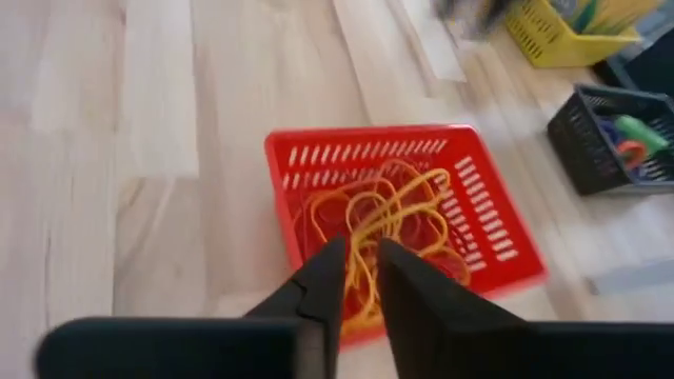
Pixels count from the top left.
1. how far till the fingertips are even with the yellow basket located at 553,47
About 33.6 cm.
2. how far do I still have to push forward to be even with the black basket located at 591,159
Around 21.3 cm to go.
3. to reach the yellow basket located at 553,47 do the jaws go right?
Yep.
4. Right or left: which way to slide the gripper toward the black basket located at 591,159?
Confirmed: right.
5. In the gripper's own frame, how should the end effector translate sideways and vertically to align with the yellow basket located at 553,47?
Move 24.5 cm right and 7.5 cm up.
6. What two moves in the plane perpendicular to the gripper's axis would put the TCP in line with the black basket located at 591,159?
It's 23.0 cm right and 2.7 cm down.
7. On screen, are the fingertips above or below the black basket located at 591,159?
The fingertips appear below the black basket located at 591,159 in the 2D image.
